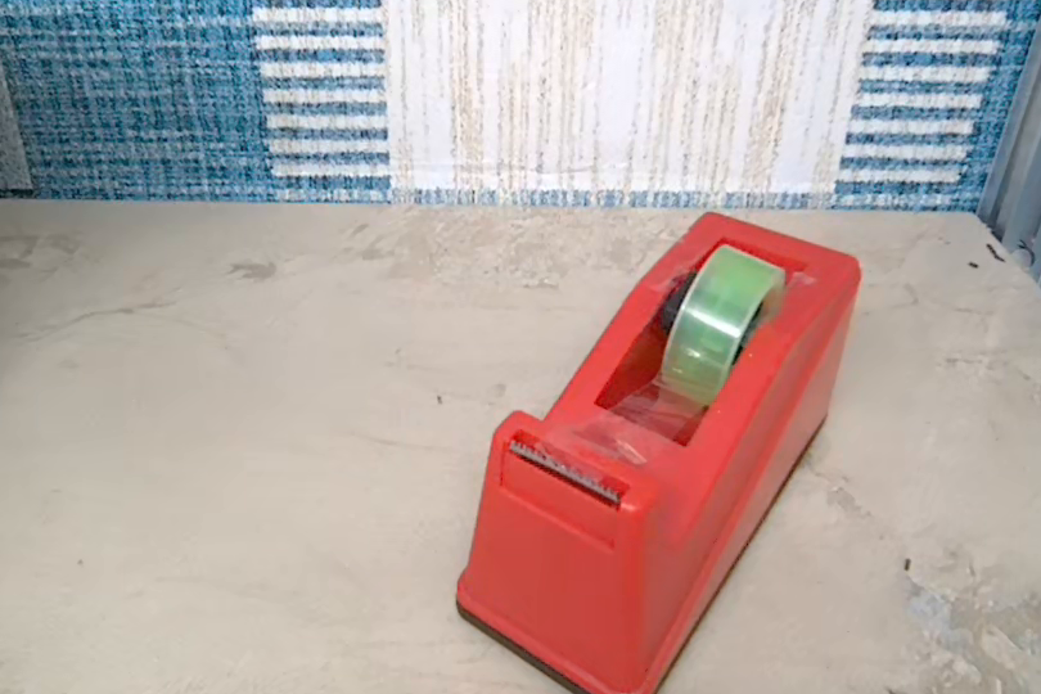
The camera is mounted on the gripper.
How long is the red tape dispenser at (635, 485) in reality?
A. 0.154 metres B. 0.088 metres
A. 0.154 metres

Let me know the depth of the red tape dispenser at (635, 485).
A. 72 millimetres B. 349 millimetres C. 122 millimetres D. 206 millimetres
D. 206 millimetres

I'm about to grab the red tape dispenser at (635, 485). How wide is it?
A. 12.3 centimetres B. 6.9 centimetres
B. 6.9 centimetres

